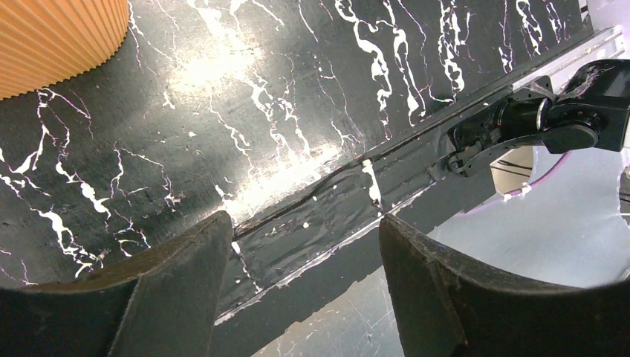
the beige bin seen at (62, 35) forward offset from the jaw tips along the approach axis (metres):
0.09
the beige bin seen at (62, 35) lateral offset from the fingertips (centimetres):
13 to the left
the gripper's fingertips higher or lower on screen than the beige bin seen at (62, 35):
lower
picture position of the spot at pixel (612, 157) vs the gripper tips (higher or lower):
higher
